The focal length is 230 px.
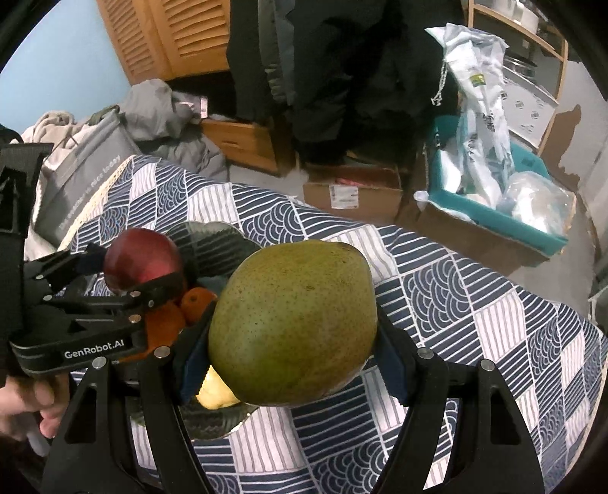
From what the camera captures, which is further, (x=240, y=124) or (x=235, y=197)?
(x=240, y=124)

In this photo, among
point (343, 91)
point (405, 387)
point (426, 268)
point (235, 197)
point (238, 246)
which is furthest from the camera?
point (343, 91)

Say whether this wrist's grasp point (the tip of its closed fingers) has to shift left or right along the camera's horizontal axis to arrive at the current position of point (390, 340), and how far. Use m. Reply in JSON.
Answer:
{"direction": "right", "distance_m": 0.037}

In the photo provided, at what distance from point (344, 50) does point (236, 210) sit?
0.32 m

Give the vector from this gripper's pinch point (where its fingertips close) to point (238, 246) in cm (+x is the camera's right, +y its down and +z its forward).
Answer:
(-6.7, -3.5, 14.6)

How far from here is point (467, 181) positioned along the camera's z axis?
0.35 meters

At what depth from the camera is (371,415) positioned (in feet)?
0.54

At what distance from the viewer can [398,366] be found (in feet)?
0.23

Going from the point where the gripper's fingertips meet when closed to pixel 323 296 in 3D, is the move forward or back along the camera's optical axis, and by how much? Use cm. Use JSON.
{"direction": "back", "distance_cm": 4.5}

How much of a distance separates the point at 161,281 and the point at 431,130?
519 mm

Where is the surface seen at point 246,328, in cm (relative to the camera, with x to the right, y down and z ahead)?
(-1.7, 3.0, 8.0)

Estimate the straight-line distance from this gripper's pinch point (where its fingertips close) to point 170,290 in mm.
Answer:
89

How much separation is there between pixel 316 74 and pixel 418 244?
1.065ft

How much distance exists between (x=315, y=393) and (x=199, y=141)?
0.90 metres

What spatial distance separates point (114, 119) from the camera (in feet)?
1.18

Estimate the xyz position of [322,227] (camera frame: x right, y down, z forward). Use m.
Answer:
(0.030, -0.020, 0.254)

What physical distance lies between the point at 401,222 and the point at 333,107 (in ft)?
1.08

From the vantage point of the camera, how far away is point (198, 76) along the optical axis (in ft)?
2.18

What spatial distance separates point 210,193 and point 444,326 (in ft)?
1.10

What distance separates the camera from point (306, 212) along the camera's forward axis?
0.27m

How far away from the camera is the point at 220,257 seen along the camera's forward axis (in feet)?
0.92

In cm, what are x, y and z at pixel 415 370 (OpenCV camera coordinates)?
(4.3, 4.4, 6.6)

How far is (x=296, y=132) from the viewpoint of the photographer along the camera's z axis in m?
0.45

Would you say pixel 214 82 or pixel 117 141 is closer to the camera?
pixel 117 141

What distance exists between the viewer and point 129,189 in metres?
0.38

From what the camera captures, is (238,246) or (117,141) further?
(117,141)

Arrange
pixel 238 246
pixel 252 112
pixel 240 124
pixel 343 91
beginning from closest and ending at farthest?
1. pixel 238 246
2. pixel 343 91
3. pixel 252 112
4. pixel 240 124
